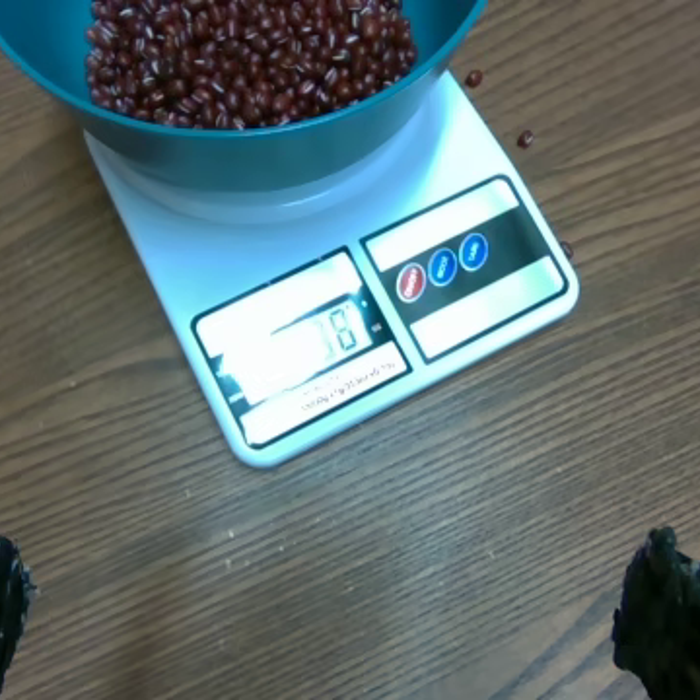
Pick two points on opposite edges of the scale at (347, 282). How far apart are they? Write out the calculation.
Physical span ≈ 15.0 cm
Opposite edges: (165, 308), (496, 143)
Apparent span = √((496 − 165)² + (308 − 143)²) = 370 px
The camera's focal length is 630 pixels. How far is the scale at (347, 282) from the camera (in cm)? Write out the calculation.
Distance from the camera = focal length × physical span ÷ apparent span = 630 × 15.0 ÷ 370 = 25.5 cm
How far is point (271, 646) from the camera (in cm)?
22.7
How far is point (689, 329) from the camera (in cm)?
26.3
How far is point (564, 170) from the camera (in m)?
0.284
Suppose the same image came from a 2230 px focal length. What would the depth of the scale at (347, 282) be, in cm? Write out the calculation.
Distance from the camera = focal length × physical span ÷ apparent span = 2230 × 15.0 ÷ 370 = 90.4 cm
